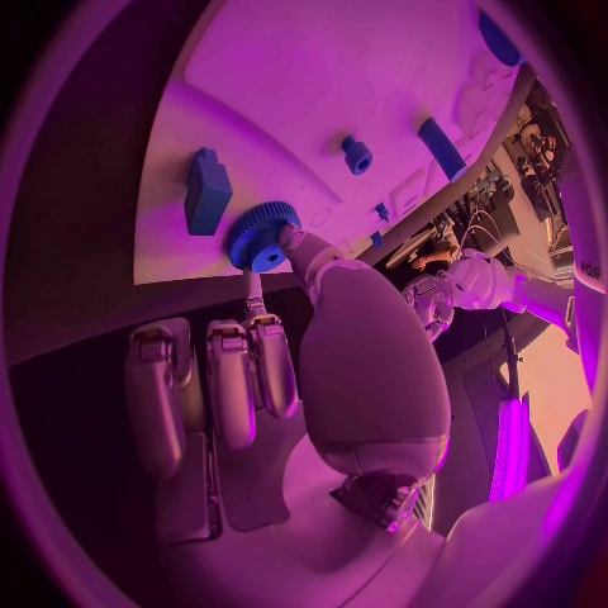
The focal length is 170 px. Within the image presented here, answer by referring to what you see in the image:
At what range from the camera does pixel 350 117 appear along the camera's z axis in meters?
0.064

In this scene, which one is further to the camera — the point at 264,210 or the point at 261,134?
the point at 264,210

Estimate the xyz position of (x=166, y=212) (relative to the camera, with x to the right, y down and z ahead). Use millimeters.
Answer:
(-70, -39, 70)

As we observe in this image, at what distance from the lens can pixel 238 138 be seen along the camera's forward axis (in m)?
0.061

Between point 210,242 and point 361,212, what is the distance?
6.67 inches

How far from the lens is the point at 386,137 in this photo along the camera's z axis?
84 millimetres

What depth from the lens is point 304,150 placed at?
7.3cm

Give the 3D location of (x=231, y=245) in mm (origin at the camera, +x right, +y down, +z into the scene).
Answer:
(-49, -34, 114)

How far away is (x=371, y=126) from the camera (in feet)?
0.238

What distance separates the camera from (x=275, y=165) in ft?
0.278

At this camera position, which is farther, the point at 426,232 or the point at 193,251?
the point at 426,232

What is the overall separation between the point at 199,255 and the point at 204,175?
0.256 feet

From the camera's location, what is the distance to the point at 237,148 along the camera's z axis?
0.213 ft

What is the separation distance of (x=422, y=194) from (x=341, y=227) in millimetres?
159

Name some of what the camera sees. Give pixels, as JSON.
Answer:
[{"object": "palm", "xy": [248, 480]}]

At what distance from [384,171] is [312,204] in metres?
0.072

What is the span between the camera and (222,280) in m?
0.177
